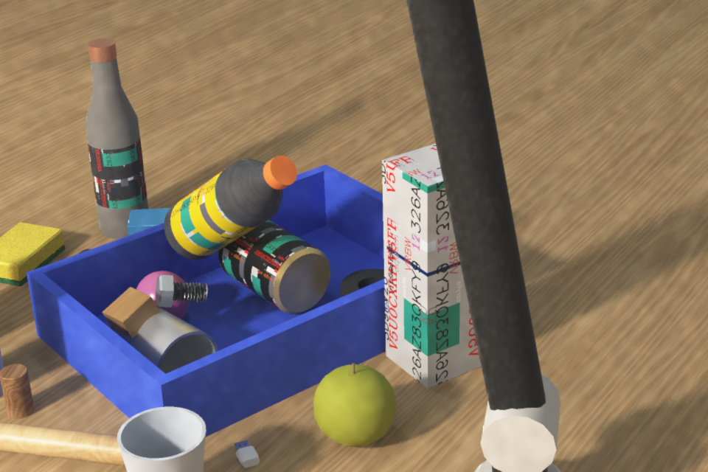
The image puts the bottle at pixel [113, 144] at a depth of 1.45 m.
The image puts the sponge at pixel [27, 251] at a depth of 1.43 m.
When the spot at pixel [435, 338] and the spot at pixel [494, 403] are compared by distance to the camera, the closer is the spot at pixel [494, 403].
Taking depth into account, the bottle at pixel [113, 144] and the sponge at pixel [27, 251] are 0.15 m apart.
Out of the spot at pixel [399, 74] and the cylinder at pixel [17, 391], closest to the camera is the cylinder at pixel [17, 391].
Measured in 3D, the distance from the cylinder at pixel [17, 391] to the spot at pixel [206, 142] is 0.63 m.
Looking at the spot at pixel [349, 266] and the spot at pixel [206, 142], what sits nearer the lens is the spot at pixel [349, 266].
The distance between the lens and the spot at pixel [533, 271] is 1.41 m.
